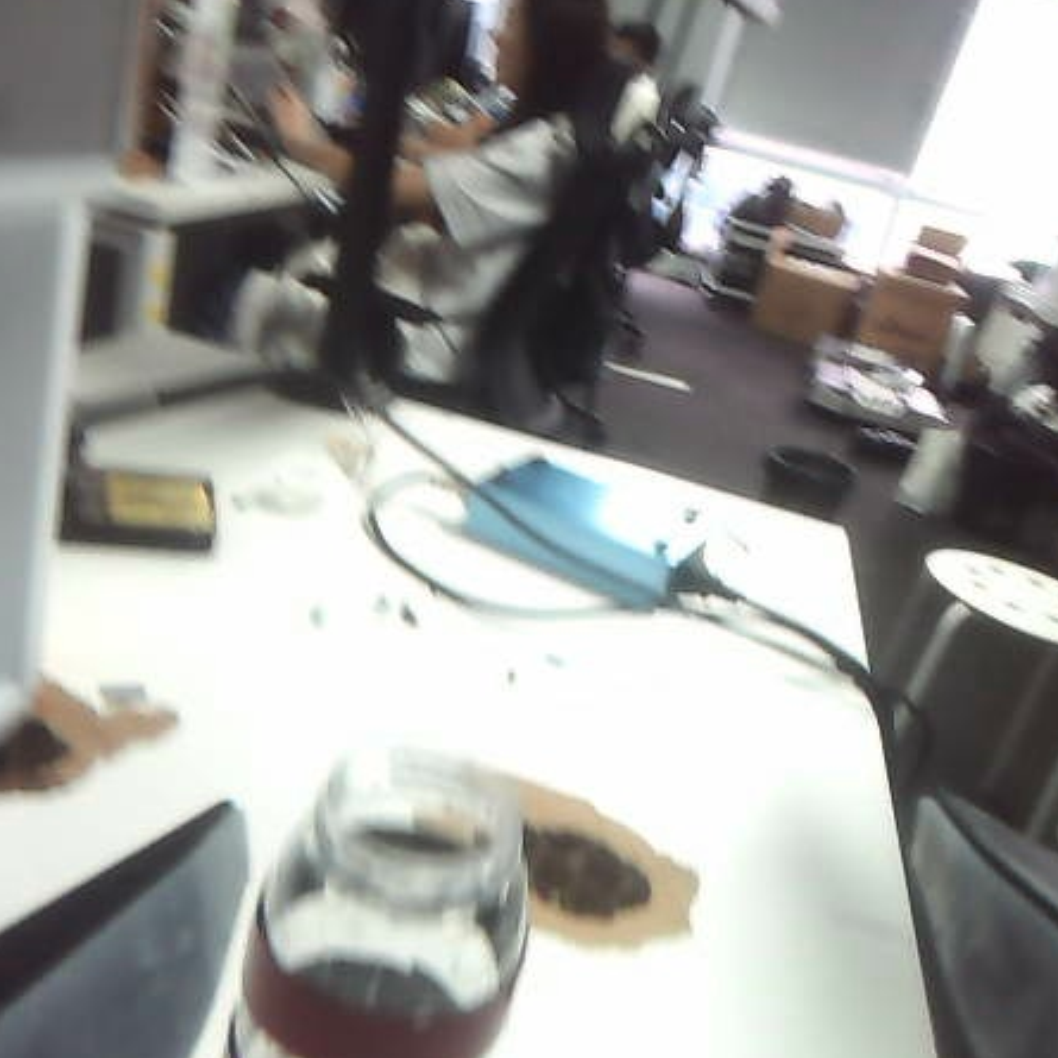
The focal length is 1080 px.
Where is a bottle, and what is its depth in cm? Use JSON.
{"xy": [391, 928], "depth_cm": 23.3}
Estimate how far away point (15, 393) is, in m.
0.360
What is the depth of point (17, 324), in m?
0.350
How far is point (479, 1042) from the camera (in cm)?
24.5
